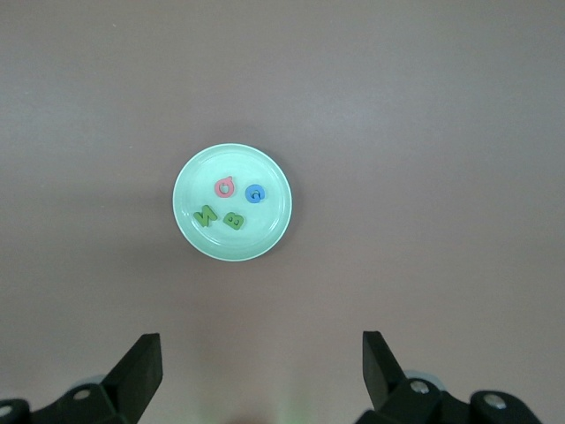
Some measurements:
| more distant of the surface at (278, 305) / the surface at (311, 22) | surface at (278, 305) |
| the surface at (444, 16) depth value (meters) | 0.54 |
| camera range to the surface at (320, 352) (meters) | 0.65 |
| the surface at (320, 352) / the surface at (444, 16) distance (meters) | 0.62 |
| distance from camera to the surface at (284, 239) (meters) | 0.60 |
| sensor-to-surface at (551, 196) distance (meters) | 0.59 |
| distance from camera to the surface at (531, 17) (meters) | 0.54 |
